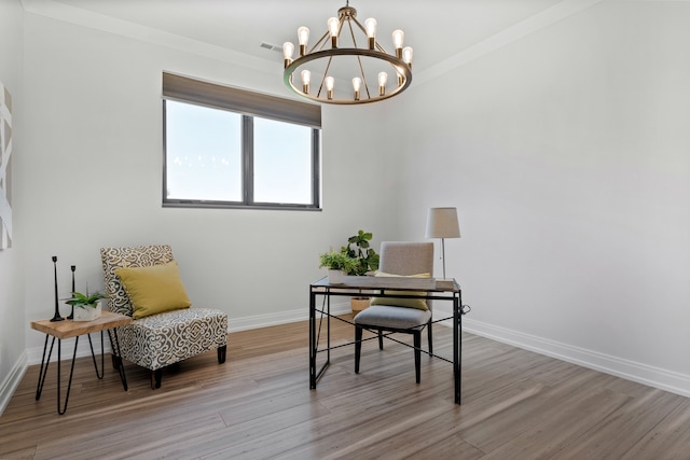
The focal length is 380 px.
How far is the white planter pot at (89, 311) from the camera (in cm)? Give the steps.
Edges: (73, 315), (101, 310)
Physical size ≈ 18.8 cm
Size in the image = √((101 − 73)² + (315 − 310)²) = 28 px
Distance from the camera = focal length × physical size ÷ size in the image = 380 × 18.8 ÷ 28 = 255.1 cm
